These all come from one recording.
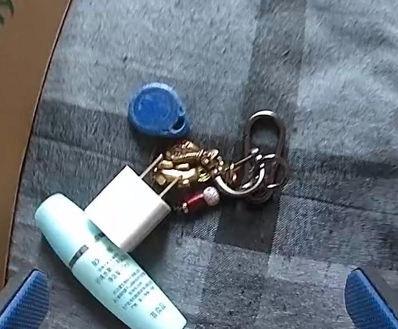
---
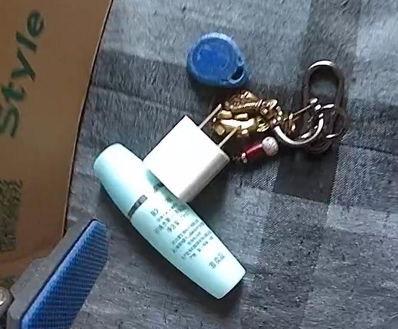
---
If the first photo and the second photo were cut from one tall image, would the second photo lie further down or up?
down
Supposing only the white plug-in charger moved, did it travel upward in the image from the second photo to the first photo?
no
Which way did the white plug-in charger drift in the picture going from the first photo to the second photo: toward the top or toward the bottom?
toward the top
